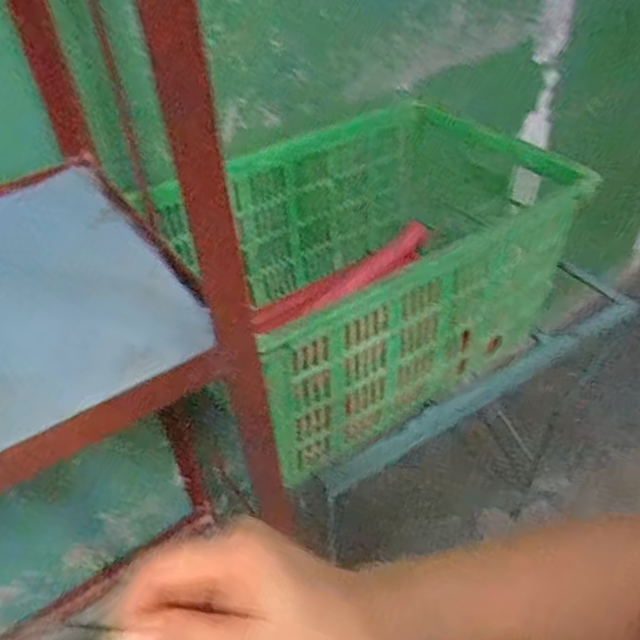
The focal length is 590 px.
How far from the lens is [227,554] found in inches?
10.29

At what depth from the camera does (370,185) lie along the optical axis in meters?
1.169

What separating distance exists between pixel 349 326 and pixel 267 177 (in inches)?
16.75

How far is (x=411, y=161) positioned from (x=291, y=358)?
61.3cm

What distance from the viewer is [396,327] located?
0.811 metres

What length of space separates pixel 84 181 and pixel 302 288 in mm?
511

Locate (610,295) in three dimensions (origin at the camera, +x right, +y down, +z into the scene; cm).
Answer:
(60.4, -5.1, 122.3)

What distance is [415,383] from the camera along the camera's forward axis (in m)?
0.919

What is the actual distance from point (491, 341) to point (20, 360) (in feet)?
2.442

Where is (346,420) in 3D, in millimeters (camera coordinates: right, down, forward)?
(39, 148, 870)

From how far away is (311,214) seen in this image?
3.786 feet

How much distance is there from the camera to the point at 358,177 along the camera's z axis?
3.762 ft

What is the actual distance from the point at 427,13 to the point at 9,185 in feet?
2.357

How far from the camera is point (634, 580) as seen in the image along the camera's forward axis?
0.352 m

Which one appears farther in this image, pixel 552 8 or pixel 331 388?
pixel 552 8

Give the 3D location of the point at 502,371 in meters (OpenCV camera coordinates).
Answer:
(0.336, 0.094, 1.085)

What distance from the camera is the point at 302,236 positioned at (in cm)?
116.5

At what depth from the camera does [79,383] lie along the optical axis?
0.548 meters

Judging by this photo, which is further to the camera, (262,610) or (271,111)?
(271,111)

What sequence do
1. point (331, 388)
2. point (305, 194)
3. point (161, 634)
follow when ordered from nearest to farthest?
point (161, 634) → point (331, 388) → point (305, 194)

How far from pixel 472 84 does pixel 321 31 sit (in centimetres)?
45.0

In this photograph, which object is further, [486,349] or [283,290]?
[283,290]

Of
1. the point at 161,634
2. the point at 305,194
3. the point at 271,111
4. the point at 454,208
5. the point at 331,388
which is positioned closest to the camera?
the point at 161,634
